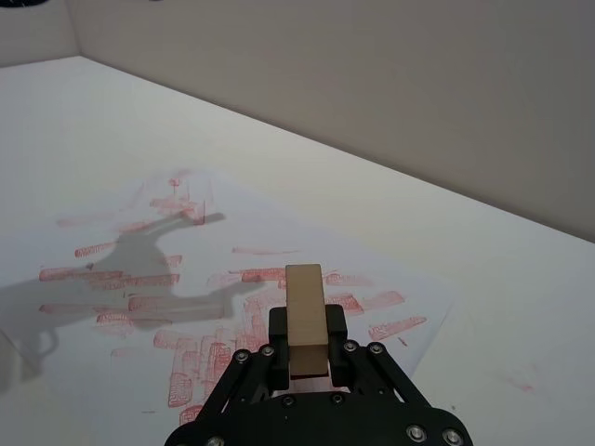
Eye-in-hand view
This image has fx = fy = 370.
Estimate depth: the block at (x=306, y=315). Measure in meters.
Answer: Roughly 0.158 metres.
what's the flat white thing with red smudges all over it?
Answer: it's a sheet of paper covered in red marks.
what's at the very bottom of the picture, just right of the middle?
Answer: a black robot gripper
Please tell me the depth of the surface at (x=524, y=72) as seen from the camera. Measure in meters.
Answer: Roughly 0.312 metres.
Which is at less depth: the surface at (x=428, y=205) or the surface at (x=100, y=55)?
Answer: The surface at (x=428, y=205).
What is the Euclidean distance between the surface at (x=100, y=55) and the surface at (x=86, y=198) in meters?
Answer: Roughly 0.447 metres.
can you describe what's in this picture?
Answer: a black gripper holds a tan wooden-looking block over a white surface, where a sheet of paper is covered in red marks and a shadow falls across it.
